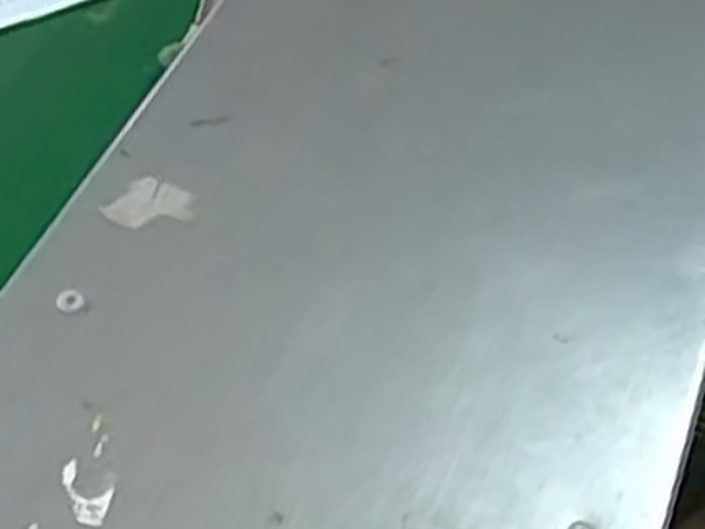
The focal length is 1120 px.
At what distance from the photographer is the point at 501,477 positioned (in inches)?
14.38

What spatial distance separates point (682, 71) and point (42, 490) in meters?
0.31

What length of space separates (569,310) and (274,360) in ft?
0.35

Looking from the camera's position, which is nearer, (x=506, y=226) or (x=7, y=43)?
(x=506, y=226)

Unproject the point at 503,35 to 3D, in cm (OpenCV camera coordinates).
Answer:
(6.5, -9.9, 48.4)

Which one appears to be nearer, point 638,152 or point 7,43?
point 638,152

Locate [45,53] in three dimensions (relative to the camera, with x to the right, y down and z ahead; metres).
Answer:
(-0.140, -0.096, 0.508)

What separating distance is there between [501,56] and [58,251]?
20.3 cm

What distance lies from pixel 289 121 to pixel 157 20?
114 mm

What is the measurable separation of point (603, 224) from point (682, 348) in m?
0.06

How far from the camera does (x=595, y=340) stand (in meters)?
0.40

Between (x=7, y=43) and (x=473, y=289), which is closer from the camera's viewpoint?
(x=473, y=289)

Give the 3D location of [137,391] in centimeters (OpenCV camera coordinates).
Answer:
(-7.2, 4.3, 37.7)

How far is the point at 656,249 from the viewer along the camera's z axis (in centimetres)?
42.4

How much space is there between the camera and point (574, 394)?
1.253ft

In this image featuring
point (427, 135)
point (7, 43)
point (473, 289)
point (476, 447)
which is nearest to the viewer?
point (476, 447)

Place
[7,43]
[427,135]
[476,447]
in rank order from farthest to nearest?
1. [7,43]
2. [427,135]
3. [476,447]

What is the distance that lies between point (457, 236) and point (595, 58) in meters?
0.12

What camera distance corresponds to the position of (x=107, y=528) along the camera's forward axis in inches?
13.75

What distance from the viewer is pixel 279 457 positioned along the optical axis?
0.36 meters

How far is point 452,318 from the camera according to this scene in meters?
0.40

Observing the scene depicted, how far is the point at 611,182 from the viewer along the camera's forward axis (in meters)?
0.45

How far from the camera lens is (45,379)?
37.9 centimetres
